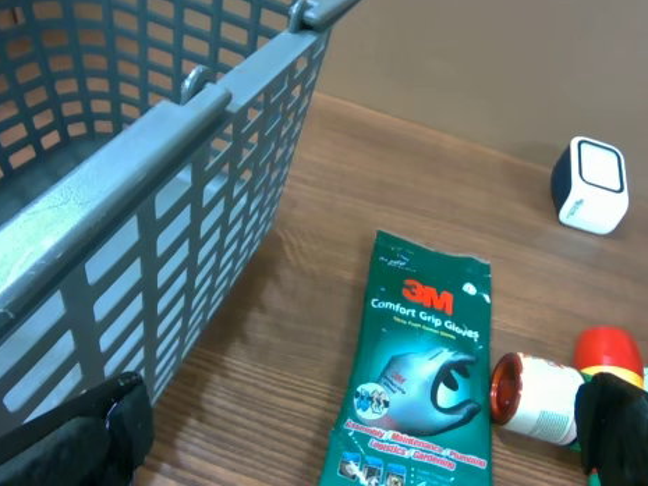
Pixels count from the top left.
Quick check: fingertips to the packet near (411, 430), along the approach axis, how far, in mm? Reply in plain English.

The fingertips would draw even with the packet near (411, 430) after a forward move of 183 mm.

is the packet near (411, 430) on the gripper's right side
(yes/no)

Yes.

